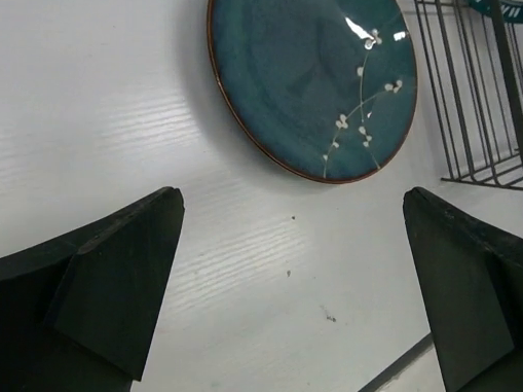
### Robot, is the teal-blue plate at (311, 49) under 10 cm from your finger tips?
no

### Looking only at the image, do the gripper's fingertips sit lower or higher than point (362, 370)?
higher

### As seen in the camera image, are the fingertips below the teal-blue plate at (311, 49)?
yes

